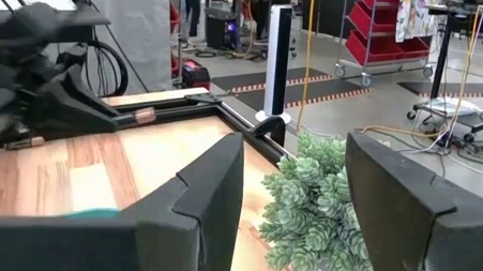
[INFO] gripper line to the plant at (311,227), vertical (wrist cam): Down: 13.4 centimeters
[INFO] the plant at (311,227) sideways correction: Right: 2.7 centimeters
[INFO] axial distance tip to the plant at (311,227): 11.1 centimeters
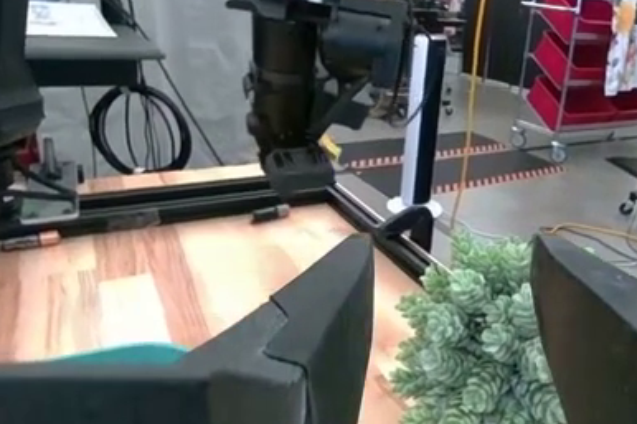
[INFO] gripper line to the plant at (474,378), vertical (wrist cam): Down: 13.2 centimeters
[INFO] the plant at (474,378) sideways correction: Right: 2.6 centimeters
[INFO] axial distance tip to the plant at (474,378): 11.0 centimeters
